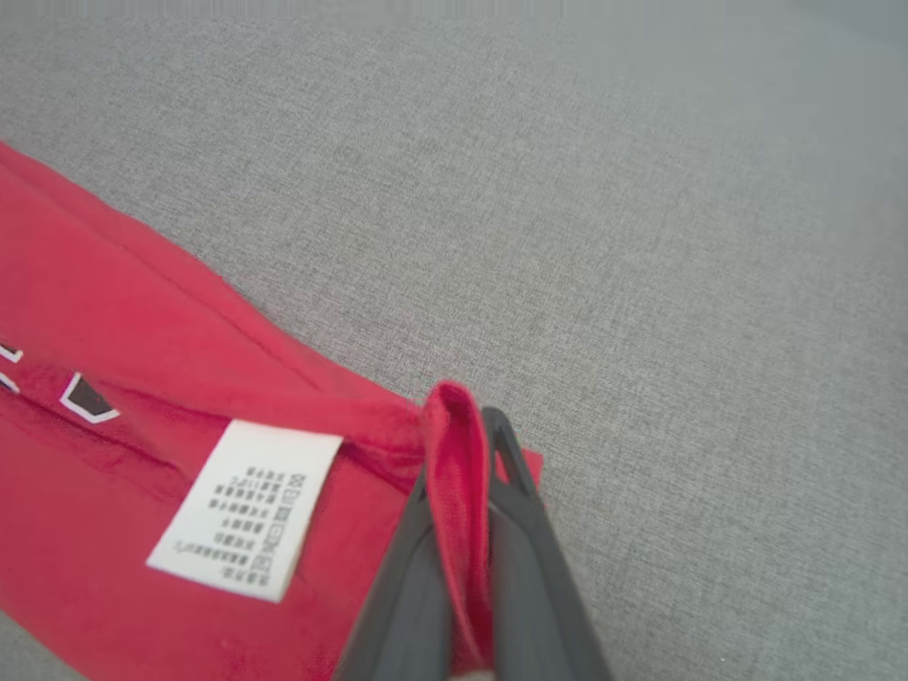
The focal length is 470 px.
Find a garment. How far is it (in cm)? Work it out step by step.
Position in the image: (31, 456)
Endpoints: (25, 626), (217, 277)
Span in pixels = √((217 − 25)² + (626 − 277)²) = 398 px
Real span ≈ 12.5 cm
Distance = focal length × real span / span in pixels = 470 × 12.5 / 398 = 14.8 cm
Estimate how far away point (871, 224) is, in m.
0.195
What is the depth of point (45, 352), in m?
0.157
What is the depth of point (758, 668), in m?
0.141
